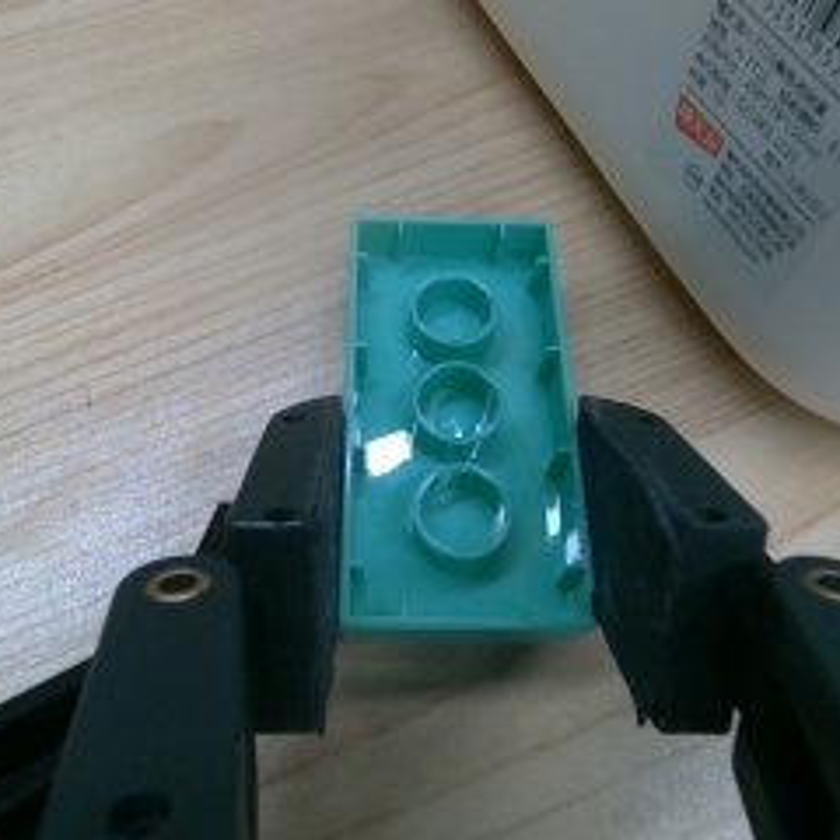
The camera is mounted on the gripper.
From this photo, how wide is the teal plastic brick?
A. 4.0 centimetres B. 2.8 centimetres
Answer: B.
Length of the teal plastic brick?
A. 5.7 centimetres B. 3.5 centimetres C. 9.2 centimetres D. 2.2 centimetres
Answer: A.
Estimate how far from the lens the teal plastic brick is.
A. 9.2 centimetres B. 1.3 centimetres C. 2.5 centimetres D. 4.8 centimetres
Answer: A.
